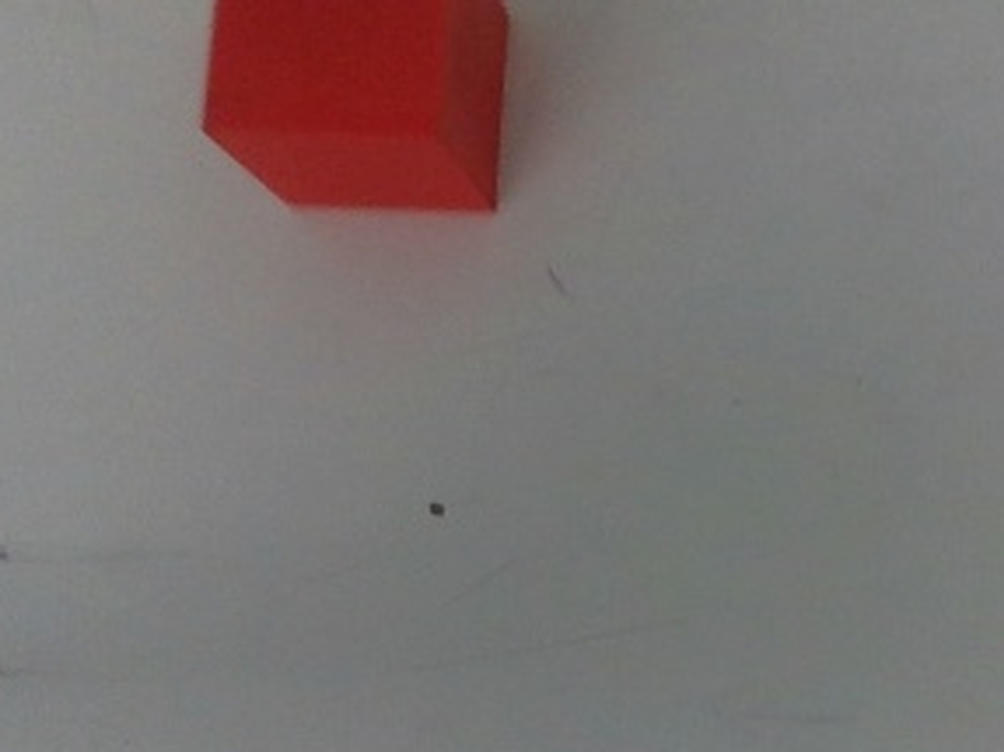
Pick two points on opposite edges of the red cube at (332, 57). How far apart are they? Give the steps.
Real size ≈ 6.5 cm
Edge pixels: (209, 54), (503, 63)
Apparent size = √((503 - 209)² + (63 - 54)²) = 294 px
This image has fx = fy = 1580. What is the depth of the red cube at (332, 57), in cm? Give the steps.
Depth = focal length × real size / apparent size = 1580 × 6.5 / 294 = 34.9 cm
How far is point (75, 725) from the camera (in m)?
0.363
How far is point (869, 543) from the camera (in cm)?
34.8
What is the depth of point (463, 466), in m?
0.361
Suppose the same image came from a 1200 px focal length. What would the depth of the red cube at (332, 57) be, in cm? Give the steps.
Depth = focal length × real size / apparent size = 1200 × 6.5 / 294 = 26.5 cm
